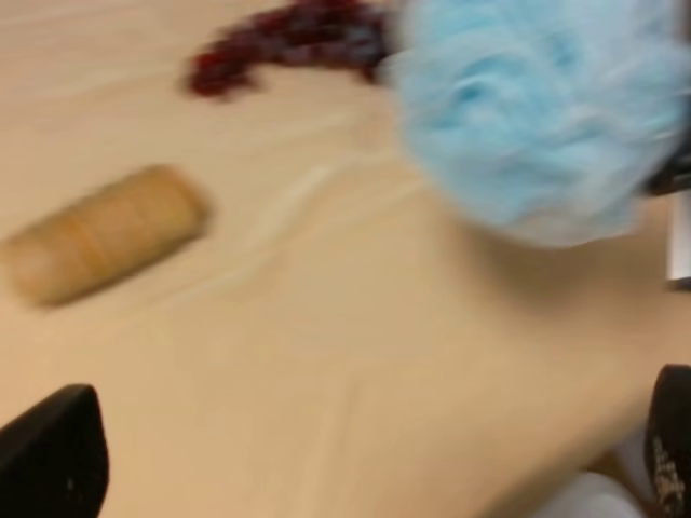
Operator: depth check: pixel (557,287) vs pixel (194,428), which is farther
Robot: pixel (557,287)
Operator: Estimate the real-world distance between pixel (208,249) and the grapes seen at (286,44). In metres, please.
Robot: 0.185 meters
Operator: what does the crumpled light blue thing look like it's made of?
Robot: it looks like some thin, soft sheet material, maybe plastic or fabric.
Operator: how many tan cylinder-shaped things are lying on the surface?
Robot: there's just one.
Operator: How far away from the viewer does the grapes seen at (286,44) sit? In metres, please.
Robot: 0.524 meters
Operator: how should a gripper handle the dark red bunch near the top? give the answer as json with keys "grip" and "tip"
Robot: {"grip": "gentle", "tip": "close slowly and lift it without squeezing, so the small round pieces don't get crushed or come loose"}
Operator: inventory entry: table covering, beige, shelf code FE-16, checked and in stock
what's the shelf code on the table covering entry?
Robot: FE-16
